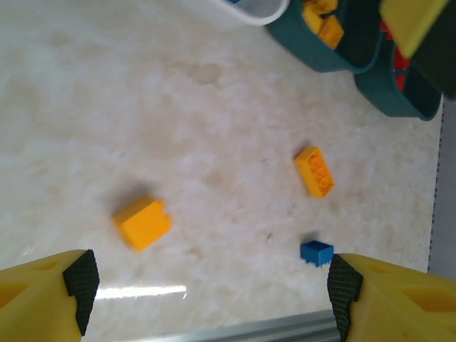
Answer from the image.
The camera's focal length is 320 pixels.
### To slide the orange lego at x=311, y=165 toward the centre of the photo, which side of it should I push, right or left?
Right

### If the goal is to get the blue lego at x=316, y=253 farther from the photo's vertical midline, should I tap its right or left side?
Left

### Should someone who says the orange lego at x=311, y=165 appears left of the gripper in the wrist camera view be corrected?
Yes

